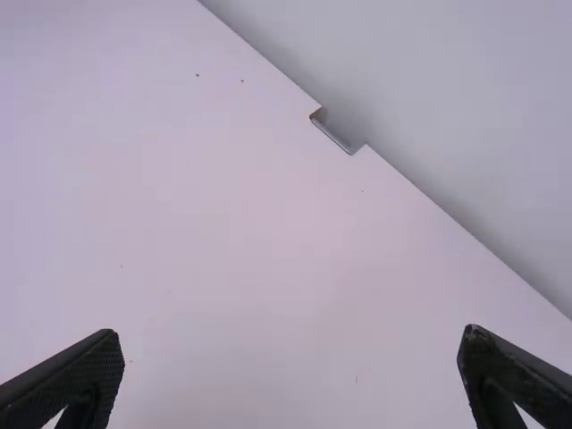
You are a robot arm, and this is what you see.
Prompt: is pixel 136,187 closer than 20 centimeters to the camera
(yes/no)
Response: no

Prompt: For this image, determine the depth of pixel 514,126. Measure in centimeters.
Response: about 30.9 centimeters

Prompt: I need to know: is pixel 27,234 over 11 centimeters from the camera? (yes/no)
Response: yes

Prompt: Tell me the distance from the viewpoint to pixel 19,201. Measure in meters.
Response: about 0.257 meters

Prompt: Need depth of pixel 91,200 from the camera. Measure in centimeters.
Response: about 27.3 centimeters

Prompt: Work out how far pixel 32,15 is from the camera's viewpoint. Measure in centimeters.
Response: about 34.5 centimeters

